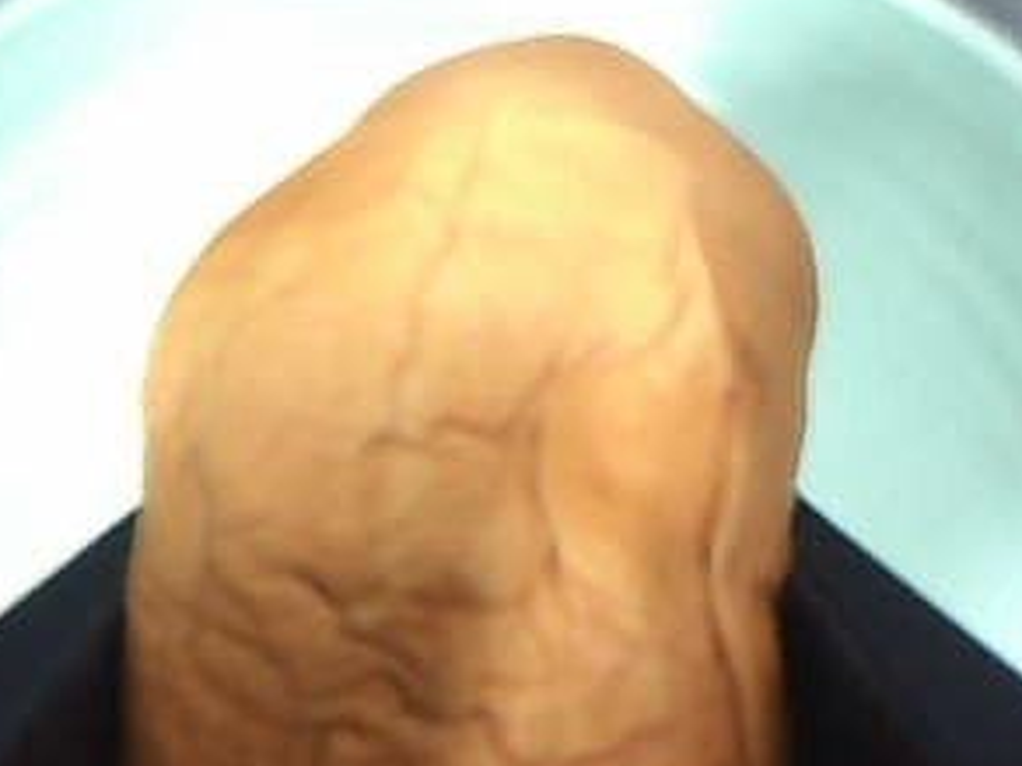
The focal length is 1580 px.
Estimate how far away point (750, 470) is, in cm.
10.5
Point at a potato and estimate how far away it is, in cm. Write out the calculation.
Location: (474, 389)
Endpoints: (140, 520), (787, 548)
Size in pixels = √((787 - 140)² + (548 - 520)²) = 648 px
Physical size ≈ 4.4 cm
Distance = focal length × physical size / size in pixels = 1580 × 4.4 / 648 = 10.7 cm
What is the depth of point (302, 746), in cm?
9.7
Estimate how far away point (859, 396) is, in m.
0.193
